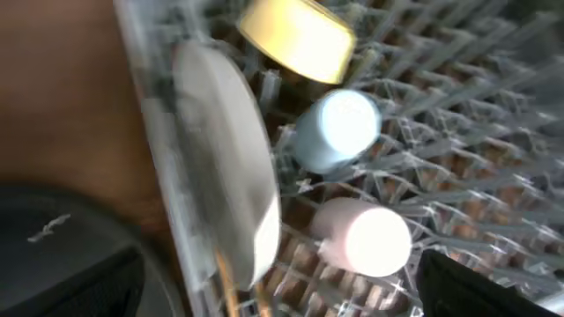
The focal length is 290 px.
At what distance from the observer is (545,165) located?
33.3cm

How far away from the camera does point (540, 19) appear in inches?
13.98

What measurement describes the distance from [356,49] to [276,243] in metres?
0.289

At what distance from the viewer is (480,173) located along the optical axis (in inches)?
14.20

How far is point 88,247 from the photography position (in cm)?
30.2

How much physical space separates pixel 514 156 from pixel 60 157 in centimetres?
55.2

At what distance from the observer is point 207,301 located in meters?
0.237

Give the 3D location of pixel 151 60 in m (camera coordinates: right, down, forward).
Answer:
(-0.115, -0.087, 0.255)

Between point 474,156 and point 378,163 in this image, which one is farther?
point 474,156

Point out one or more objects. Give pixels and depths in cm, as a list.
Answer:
- pale grey plate (231, 167): 15.8 cm
- pink cup (366, 238): 23.4 cm
- blue cup (339, 128): 24.5 cm
- yellow bowl (300, 40): 25.1 cm

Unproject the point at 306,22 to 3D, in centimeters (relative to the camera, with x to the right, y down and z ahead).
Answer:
(2.3, -11.8, 24.8)

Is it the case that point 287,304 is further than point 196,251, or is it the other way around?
point 287,304

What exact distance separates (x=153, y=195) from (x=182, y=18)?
216 millimetres

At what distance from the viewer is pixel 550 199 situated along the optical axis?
354 mm

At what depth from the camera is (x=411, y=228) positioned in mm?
334

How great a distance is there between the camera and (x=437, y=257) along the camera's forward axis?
8.4 centimetres

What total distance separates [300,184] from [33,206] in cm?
28.6

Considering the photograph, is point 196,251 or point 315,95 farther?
point 315,95
